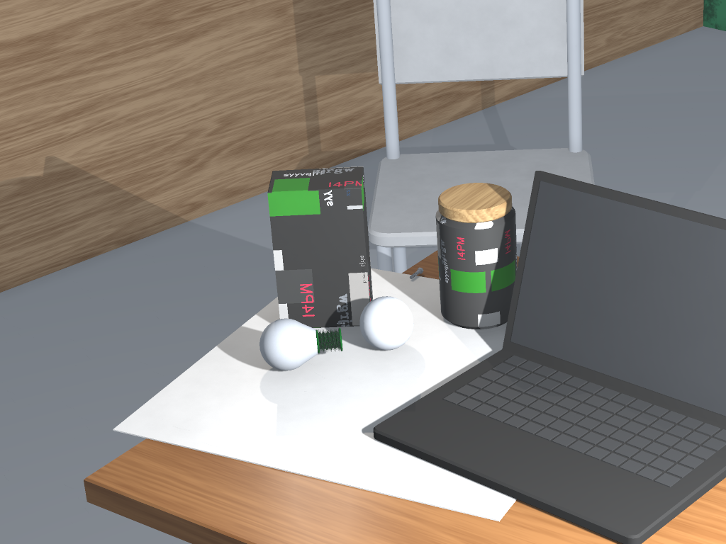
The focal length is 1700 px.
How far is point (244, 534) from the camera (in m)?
1.499
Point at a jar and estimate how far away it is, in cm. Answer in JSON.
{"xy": [476, 254], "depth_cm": 177.7}
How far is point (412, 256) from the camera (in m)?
4.211
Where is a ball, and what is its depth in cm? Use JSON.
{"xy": [386, 323], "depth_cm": 175.8}
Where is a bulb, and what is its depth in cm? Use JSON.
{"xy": [295, 343], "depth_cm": 173.6}
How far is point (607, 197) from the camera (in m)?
1.663
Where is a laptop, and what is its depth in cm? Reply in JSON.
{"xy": [595, 367], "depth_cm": 167.9}
